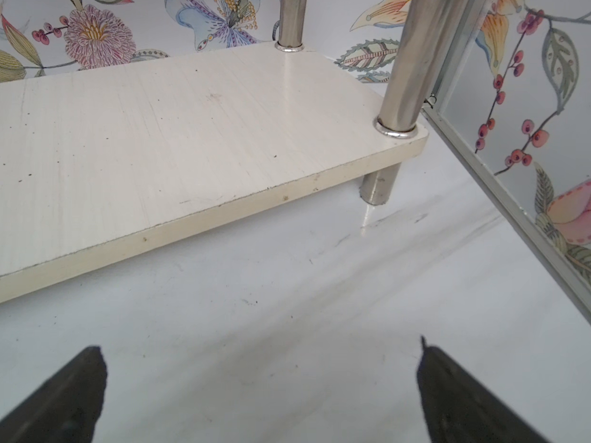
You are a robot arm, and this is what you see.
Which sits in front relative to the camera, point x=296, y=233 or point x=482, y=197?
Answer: point x=296, y=233
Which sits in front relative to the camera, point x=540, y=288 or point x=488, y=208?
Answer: point x=540, y=288
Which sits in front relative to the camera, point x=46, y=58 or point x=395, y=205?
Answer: point x=395, y=205
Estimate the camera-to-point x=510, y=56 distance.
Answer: 366 mm
